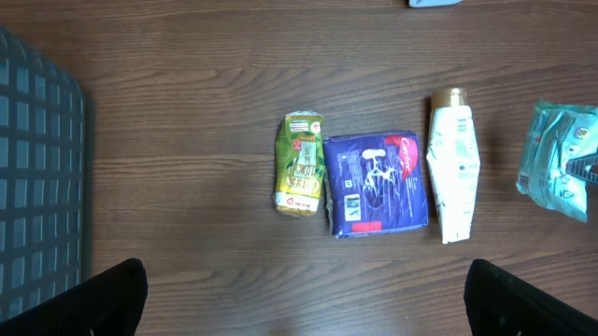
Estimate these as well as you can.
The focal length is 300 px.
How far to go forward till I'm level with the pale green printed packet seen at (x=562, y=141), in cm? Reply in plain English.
Close to 23.6 centimetres.
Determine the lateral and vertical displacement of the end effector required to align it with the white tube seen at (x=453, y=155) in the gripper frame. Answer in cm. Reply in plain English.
The in-plane displacement from the gripper axis to the white tube seen at (x=453, y=155) amounts to 20.9 centimetres to the right and 9.3 centimetres down.
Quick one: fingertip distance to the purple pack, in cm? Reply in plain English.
The gap is 29.6 centimetres.
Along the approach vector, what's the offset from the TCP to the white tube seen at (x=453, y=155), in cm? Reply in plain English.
Something like 30.9 centimetres.
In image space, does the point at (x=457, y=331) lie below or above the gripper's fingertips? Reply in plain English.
The point at (x=457, y=331) appears below the gripper's fingertips in the image.
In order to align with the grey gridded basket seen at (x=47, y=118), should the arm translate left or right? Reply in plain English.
The answer is left.
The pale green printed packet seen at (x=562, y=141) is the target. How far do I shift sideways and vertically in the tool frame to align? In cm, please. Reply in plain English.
Move the gripper 28.4 centimetres to the right and 4.4 centimetres down.
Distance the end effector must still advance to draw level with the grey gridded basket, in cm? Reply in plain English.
I'd say 23.3 centimetres.
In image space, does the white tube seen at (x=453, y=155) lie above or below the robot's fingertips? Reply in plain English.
The white tube seen at (x=453, y=155) appears above the robot's fingertips in the picture.
